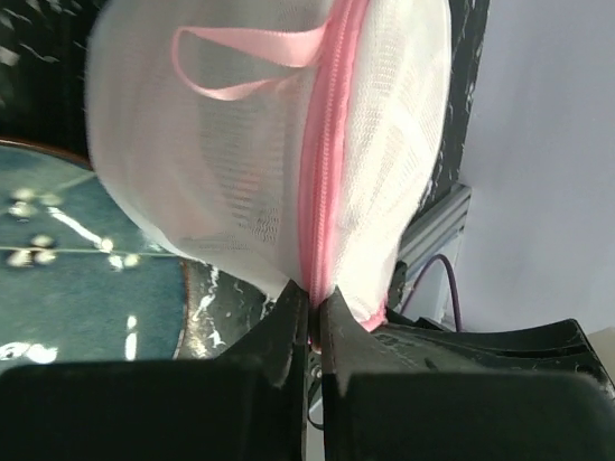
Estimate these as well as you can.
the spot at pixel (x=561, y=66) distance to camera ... 523mm.
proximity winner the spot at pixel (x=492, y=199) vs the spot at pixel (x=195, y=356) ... The spot at pixel (x=195, y=356).
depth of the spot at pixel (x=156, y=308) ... 253mm.
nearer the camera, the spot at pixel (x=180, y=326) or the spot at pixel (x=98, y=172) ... The spot at pixel (x=98, y=172).
